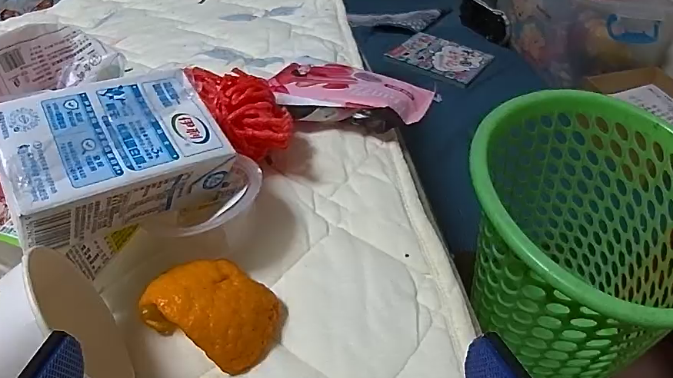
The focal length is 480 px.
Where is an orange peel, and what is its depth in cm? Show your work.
Location: (221, 315)
Opposite edges: (158, 275), (274, 346)
Apparent size = √((274 − 158)² + (346 − 275)²) = 136 px
True size ≈ 6.2 cm
Distance from the camera = focal length × true size / apparent size = 480 × 6.2 / 136 = 21.9 cm
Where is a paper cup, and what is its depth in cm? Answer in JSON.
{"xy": [24, 338], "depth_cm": 14.5}
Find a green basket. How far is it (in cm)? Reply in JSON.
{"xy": [601, 238], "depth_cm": 45.2}
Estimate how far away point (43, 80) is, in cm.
31.8
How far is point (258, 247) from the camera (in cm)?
25.8
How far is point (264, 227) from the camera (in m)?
0.27
